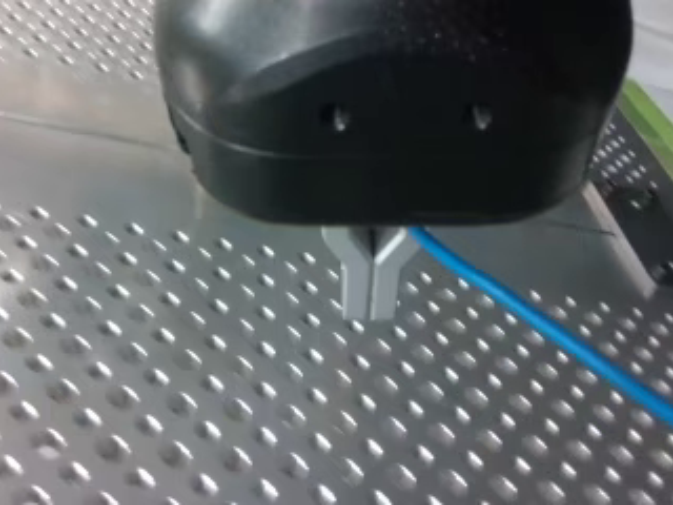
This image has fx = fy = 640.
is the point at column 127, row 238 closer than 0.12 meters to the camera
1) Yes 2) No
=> 2
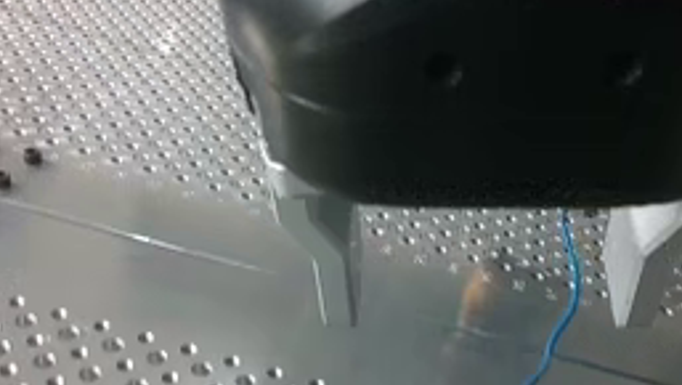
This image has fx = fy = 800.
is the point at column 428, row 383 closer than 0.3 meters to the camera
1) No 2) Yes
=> 1
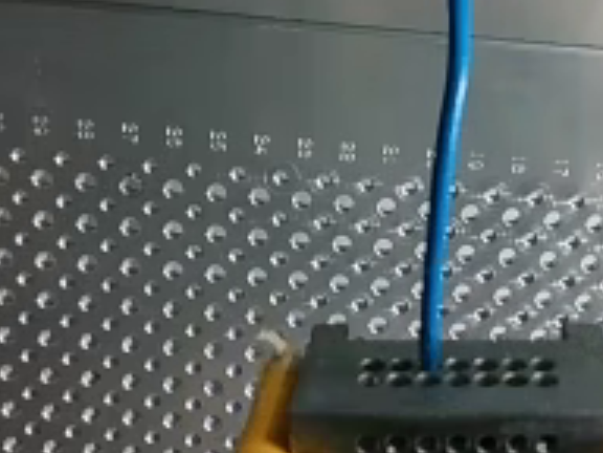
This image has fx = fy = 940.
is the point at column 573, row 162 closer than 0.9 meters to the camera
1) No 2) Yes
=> 2
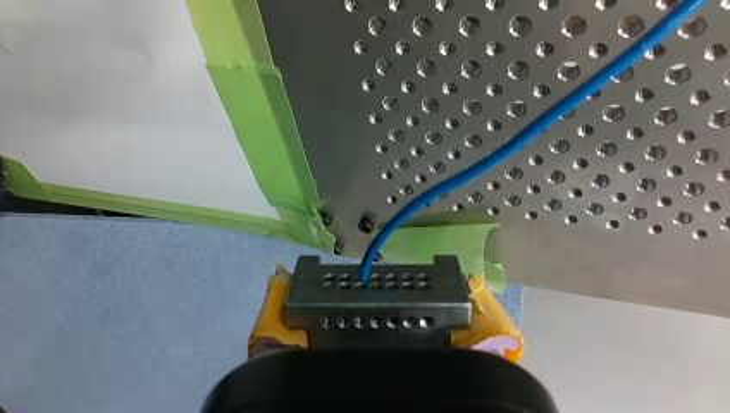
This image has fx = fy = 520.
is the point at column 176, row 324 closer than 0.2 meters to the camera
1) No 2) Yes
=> 1
